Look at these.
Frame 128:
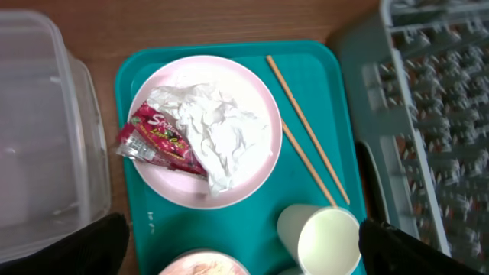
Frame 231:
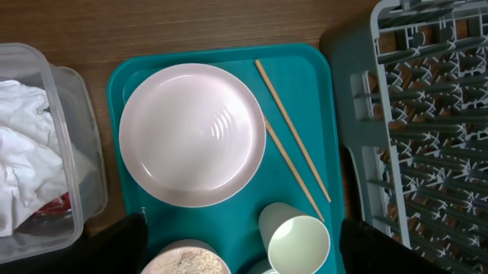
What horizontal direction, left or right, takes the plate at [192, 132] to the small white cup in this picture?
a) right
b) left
a
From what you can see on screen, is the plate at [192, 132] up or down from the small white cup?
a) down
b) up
b
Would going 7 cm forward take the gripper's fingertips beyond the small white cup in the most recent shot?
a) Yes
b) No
b
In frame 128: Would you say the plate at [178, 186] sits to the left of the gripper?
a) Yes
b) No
a
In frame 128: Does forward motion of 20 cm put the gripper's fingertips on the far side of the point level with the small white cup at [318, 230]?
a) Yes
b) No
a
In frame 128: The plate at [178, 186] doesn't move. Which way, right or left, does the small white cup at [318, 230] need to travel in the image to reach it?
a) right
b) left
b
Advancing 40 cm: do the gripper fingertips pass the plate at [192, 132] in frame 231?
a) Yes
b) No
a
